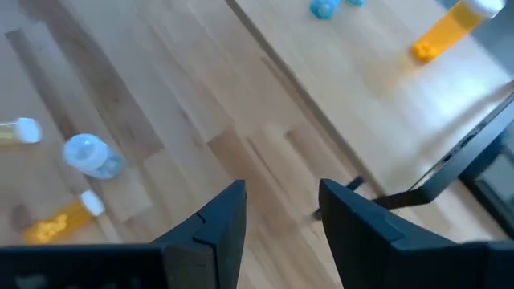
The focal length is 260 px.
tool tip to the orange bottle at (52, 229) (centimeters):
27.2
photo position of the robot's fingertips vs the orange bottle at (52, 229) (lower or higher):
higher
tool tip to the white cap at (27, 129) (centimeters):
30.7
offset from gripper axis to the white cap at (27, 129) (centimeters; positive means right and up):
[-25.9, -2.5]
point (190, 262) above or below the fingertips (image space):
below
